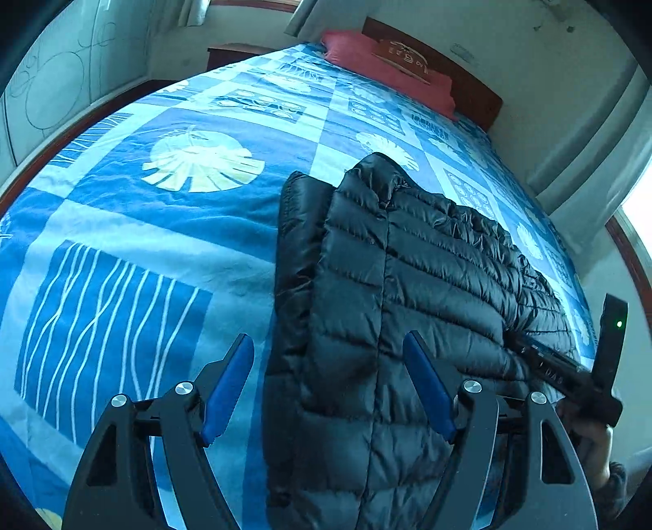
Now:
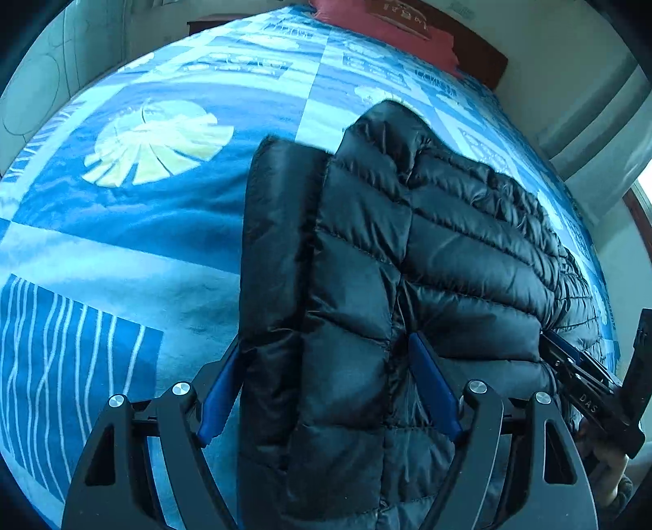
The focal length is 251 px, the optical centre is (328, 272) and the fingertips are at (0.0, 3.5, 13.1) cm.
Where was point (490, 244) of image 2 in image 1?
[446, 249]
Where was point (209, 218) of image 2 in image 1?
[249, 223]
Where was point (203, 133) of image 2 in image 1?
[241, 162]
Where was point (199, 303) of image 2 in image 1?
[241, 276]
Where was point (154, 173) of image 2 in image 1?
[205, 186]
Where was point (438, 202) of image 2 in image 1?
[407, 221]
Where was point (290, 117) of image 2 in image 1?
[305, 157]
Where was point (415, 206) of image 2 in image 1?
[390, 221]
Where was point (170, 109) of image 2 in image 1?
[212, 139]
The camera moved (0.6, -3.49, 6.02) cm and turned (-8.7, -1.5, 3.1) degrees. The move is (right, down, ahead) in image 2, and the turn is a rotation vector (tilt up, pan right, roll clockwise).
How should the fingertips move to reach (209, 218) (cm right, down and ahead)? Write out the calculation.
Same point in image 1: (249, 223)
Lens distortion: too large to triangulate
Depth by eye ~ 13.2 cm
Right of the camera ~ -6.9 cm
Down from the camera ~ -3.1 cm
Offset = (right, down, depth) - fingertips = (-6.9, -3.1, 13.2) - (0.0, 3.5, 13.1) = (-6.9, -6.6, 0.1) cm
Between the fingers? no
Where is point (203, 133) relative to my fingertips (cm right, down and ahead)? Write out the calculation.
Same point in image 1: (241, 162)
Lens distortion: too large to triangulate
Depth by eye ~ 16.1 cm
Right of the camera ~ -10.0 cm
Down from the camera ~ -11.2 cm
Offset = (right, down, depth) - fingertips = (-10.0, -11.2, 16.1) - (0.0, 3.5, 13.1) = (-10.0, -14.7, 3.0) cm
Between the fingers? no
